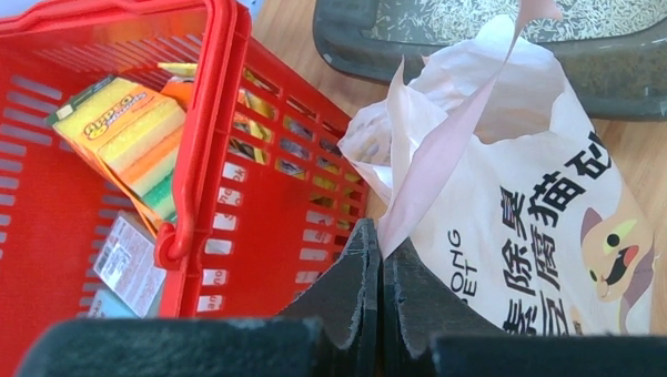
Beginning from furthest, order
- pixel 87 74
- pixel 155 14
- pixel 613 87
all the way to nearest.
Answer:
pixel 87 74 → pixel 155 14 → pixel 613 87

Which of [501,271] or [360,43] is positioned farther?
[360,43]

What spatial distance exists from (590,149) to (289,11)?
0.449 meters

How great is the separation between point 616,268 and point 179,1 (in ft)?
0.963

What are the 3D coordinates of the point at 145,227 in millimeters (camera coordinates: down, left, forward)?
(38, 182, 494)

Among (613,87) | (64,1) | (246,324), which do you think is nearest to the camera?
(246,324)

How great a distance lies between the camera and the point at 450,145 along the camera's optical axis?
0.141 meters

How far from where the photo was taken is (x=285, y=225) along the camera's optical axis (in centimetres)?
35.5

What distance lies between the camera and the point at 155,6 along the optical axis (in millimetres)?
299

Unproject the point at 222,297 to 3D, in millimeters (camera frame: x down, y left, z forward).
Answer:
(67, 67, 306)

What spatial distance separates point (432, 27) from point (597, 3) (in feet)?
0.491

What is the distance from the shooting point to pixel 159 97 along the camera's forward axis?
406 millimetres

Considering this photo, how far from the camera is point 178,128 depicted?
399 mm

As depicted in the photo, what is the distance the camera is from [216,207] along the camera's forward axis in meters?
0.291

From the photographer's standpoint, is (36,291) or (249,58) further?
(36,291)

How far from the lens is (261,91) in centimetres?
31.4

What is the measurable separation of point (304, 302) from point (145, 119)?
34.3 cm

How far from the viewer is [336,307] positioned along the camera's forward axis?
8.5cm

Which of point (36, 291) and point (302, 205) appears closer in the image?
point (302, 205)

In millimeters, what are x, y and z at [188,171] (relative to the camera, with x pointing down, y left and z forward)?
(-9, 75, 259)

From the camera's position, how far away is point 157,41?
1.173 ft

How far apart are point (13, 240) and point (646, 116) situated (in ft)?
1.758

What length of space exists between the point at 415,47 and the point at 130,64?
0.244m
